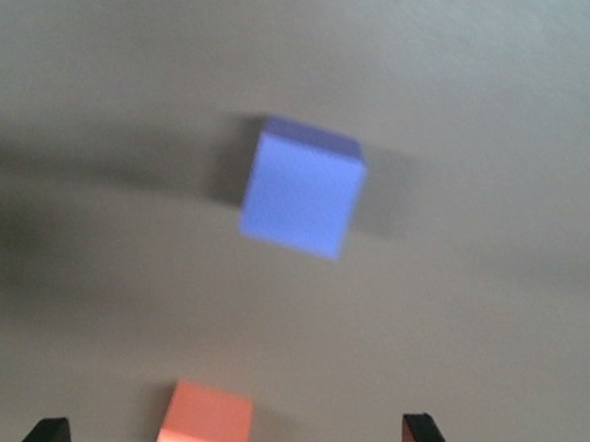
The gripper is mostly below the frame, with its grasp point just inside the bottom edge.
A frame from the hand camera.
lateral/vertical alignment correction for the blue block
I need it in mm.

right: 31, up: 72

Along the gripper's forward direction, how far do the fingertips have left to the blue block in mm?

159

